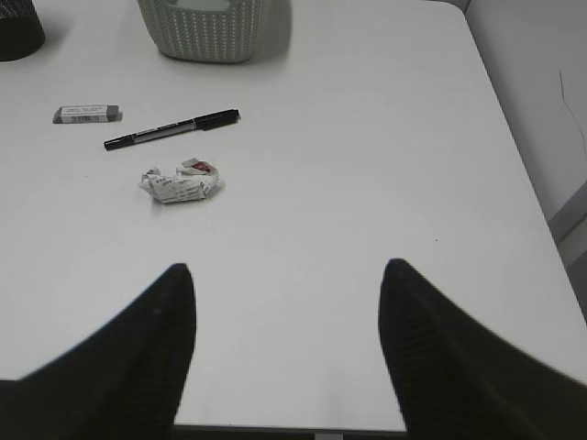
1. Depth reading at the point at (542, 201) in inches? Round it.
18 inches.
2. Which is closer to where the photo was taken from, the point at (203, 165) or the point at (532, 368)?
The point at (532, 368).
3. Depth estimate for the point at (454, 193), please. (in inches) Round it.
18 inches.
